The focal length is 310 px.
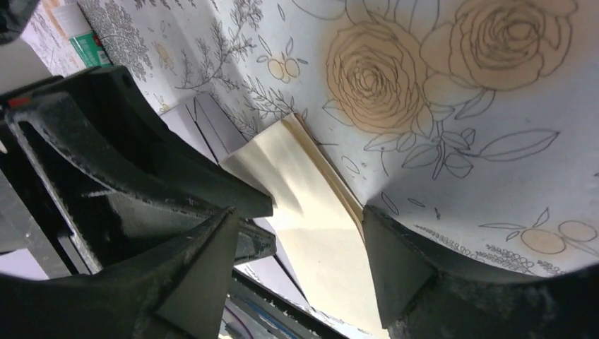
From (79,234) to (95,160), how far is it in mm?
33

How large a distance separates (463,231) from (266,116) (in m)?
0.11

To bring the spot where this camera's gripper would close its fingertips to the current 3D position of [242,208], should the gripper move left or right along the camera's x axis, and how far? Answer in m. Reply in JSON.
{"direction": "left", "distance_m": 0.036}

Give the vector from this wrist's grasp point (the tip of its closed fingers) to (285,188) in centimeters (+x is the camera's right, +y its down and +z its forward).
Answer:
(-0.9, -0.9, 3.3)

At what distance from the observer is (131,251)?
147mm

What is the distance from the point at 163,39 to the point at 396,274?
7.32 inches

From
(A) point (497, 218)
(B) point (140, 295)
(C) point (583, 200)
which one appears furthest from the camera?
(A) point (497, 218)

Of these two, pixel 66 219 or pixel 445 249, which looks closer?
pixel 445 249

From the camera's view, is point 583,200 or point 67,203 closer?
point 583,200

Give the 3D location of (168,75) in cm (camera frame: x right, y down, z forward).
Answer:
(-9.3, -6.8, 21.1)

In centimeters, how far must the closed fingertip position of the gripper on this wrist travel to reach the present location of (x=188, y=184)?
7.3

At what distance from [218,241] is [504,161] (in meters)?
0.10

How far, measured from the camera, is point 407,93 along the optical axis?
10.1 centimetres

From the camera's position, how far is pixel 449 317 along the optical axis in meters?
0.06

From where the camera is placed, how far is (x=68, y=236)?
0.412ft

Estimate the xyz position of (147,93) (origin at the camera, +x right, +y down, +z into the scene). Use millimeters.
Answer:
(-130, -67, 256)

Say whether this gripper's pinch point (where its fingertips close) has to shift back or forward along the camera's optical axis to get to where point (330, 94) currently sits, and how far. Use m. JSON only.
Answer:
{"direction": "back", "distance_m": 0.026}

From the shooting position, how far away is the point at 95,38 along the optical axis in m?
0.26

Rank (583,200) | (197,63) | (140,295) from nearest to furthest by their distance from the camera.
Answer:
1. (140,295)
2. (583,200)
3. (197,63)

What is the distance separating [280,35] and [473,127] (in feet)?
0.26

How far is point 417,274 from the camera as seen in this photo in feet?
0.26

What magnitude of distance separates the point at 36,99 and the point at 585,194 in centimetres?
17.8

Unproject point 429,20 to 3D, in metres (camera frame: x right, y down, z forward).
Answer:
(0.035, -0.042, 0.084)

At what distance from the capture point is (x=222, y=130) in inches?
8.04

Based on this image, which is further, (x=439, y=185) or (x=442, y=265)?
(x=439, y=185)

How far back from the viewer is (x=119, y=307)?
5.4 centimetres

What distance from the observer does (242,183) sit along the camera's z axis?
0.19 meters
